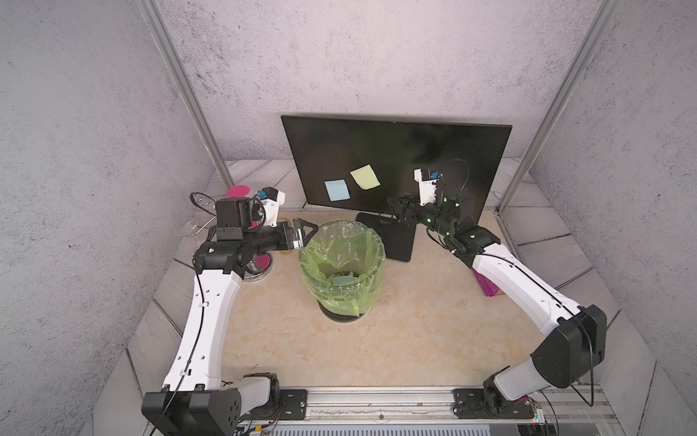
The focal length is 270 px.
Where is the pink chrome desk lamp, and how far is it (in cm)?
(263, 263), 105.5 cm
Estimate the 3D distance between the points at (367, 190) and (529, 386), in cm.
64.0
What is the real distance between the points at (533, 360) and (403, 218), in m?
0.39
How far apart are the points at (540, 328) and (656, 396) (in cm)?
46.6
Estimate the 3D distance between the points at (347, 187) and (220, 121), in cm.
50.4
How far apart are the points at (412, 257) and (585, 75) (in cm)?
77.1
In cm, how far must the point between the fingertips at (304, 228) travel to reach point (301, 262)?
9.7
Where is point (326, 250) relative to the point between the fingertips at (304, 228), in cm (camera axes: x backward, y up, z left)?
-12.4, -6.7, -4.3
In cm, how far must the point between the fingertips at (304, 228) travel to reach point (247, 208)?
18.5
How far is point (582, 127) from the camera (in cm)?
82.0
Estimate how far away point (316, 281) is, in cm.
69.8
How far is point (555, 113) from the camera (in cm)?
90.6
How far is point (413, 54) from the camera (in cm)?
81.1
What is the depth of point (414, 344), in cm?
85.5
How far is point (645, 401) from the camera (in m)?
0.65
